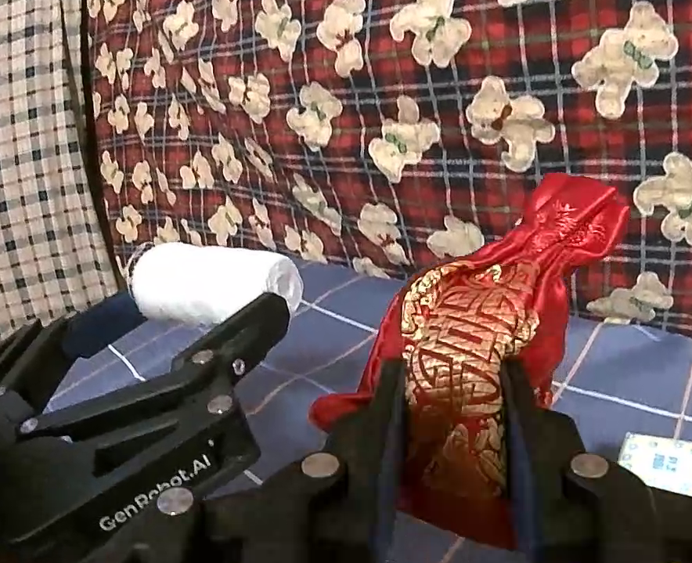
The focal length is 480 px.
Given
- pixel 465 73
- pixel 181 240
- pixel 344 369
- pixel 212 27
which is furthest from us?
pixel 181 240

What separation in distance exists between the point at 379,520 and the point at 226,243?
2.336 feet

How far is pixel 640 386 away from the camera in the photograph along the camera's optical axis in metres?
0.294

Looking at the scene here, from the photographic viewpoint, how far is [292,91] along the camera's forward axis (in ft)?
1.566

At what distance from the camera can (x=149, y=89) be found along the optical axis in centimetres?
74.1

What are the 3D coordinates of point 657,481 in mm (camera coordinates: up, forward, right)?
(-93, 167, 132)

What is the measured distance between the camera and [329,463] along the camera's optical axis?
0.273 ft

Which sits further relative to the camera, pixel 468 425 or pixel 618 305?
pixel 618 305

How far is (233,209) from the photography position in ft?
2.338

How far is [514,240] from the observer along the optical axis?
133mm

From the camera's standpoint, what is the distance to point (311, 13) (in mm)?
419

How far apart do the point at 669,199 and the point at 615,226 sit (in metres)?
0.220

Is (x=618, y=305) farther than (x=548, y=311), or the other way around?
(x=618, y=305)

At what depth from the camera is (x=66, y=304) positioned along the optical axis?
0.932m

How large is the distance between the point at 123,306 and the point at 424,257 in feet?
1.056

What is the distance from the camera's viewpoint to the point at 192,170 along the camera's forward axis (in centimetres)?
74.0

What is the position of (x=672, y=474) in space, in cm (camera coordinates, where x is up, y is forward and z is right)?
(-9.2, 16.7, 14.1)

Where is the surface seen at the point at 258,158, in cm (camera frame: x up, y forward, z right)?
(15.0, 58.4, -11.3)

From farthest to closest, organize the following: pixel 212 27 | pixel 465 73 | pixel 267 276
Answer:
pixel 212 27 > pixel 465 73 > pixel 267 276

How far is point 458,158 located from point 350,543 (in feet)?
1.193

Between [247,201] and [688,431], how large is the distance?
0.599m

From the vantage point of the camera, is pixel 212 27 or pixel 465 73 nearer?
pixel 465 73

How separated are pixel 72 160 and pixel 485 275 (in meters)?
0.969
